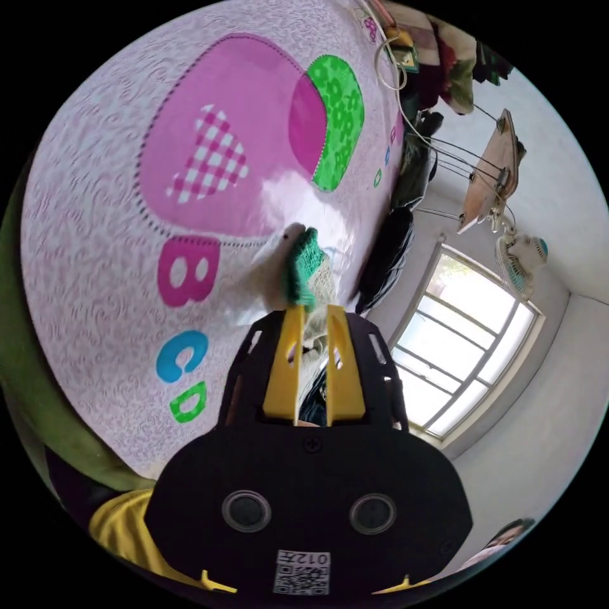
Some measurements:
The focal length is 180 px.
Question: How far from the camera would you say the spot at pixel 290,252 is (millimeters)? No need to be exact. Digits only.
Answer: 146

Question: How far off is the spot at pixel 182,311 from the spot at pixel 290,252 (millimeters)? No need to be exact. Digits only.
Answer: 96

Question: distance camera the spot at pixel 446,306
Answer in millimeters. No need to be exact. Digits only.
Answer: 1817

